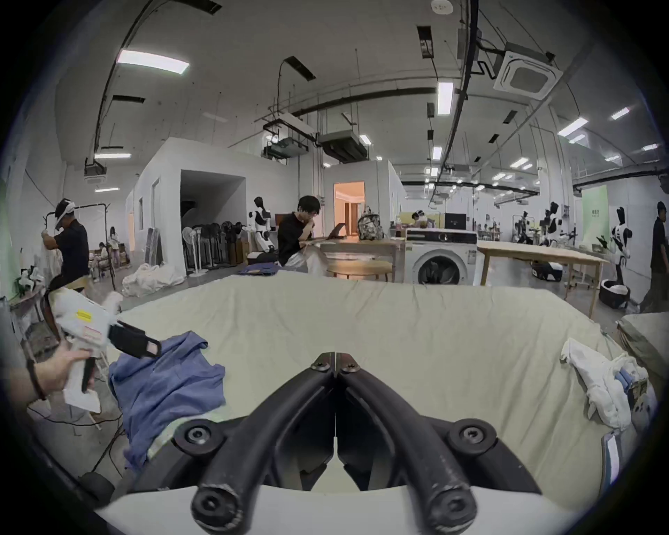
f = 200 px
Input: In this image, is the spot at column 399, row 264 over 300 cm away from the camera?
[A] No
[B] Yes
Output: [A]
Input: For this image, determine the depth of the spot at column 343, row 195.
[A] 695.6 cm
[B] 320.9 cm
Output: [A]
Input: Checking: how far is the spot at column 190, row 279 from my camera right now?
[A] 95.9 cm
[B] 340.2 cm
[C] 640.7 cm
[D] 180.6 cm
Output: [B]
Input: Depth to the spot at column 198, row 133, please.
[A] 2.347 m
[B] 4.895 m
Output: [B]
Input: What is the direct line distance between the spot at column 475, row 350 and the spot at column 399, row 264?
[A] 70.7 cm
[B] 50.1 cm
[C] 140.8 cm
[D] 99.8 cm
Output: [C]
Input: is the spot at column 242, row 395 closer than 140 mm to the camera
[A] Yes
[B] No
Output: [B]
